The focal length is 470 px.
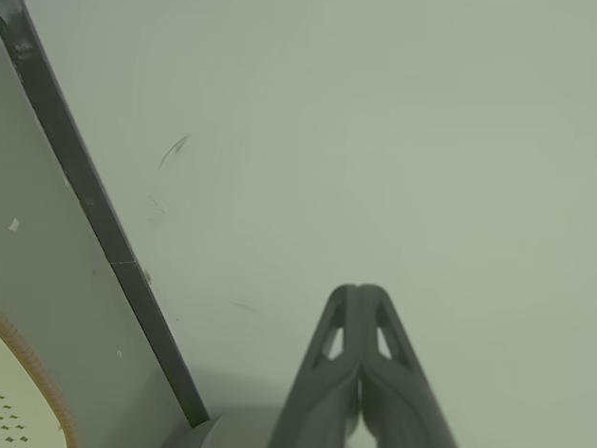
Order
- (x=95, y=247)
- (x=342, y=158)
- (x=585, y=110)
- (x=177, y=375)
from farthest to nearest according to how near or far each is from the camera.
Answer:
(x=177, y=375)
(x=95, y=247)
(x=342, y=158)
(x=585, y=110)

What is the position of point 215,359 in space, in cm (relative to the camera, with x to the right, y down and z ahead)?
(-13.6, 22.8, 79.9)

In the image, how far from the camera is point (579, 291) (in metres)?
0.579

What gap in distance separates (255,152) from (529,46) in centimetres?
34.7

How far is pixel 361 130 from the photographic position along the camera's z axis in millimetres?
568

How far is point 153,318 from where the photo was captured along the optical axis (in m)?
0.789

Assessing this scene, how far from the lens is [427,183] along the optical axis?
22.67 inches

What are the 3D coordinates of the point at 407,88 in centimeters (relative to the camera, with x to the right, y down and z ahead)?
(12.6, -15.6, 53.3)

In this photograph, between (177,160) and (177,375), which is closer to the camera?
(177,160)

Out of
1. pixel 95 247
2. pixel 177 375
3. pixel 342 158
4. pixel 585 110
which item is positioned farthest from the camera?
pixel 177 375

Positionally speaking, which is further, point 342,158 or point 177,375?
point 177,375

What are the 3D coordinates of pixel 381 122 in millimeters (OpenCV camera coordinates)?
(100, -121, 558)

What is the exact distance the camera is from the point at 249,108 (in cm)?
59.2

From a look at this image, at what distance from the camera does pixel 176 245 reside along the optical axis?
0.712 m

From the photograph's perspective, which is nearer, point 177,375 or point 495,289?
point 495,289

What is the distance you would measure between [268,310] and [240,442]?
7.89 inches

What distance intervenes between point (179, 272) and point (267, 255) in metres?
0.146

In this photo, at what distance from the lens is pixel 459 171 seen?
1.833ft

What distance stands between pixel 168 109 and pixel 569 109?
48.3 cm

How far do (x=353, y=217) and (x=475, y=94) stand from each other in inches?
8.61

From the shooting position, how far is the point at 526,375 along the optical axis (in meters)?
0.658

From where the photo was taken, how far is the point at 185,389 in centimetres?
85.6

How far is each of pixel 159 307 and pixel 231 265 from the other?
157mm
